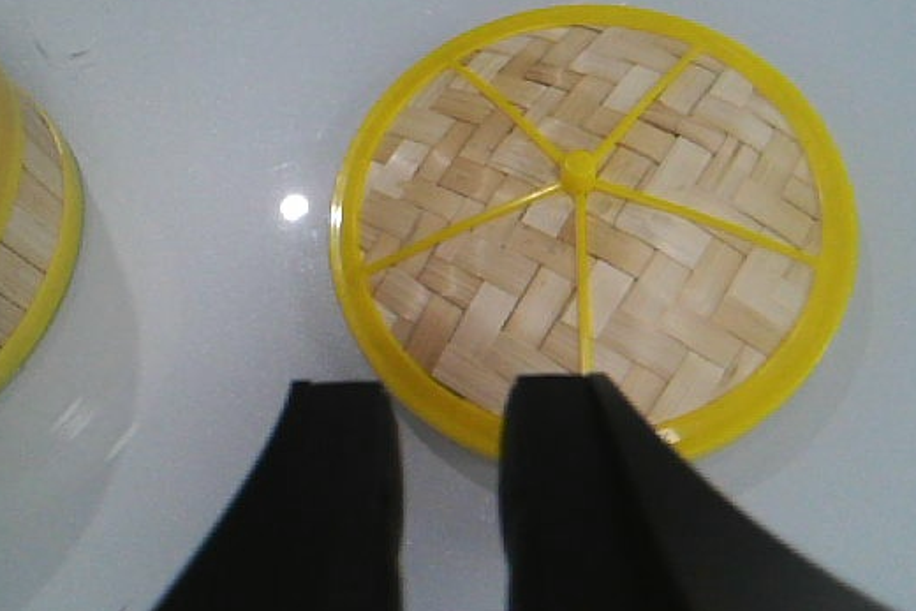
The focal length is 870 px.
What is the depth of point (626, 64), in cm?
39.0
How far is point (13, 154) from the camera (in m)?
0.37
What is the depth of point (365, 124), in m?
0.40
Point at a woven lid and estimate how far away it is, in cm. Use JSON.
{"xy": [589, 187], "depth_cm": 34.8}
